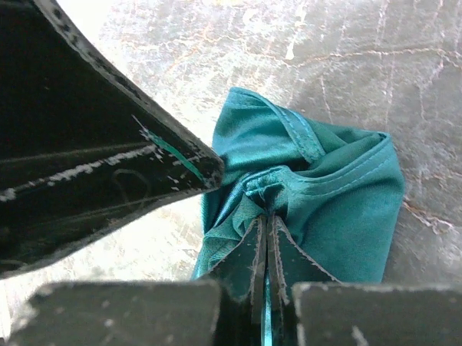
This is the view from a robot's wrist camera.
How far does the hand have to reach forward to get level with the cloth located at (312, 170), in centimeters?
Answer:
0.6 centimeters.
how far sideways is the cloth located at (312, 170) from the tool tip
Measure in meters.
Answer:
Maybe 0.018 meters right.
